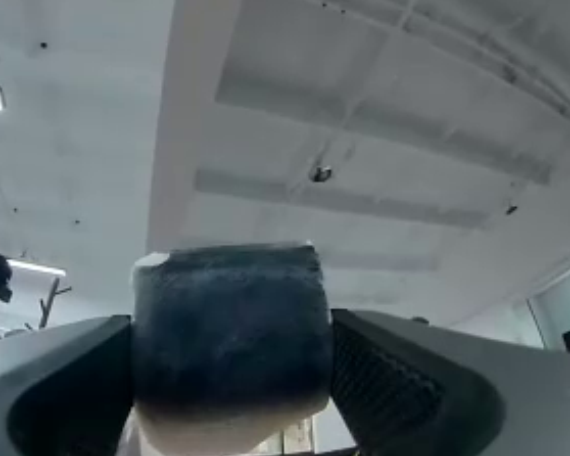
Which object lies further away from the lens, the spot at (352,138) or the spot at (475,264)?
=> the spot at (475,264)
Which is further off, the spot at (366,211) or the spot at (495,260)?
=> the spot at (495,260)
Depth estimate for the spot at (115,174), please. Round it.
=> 3.5 meters
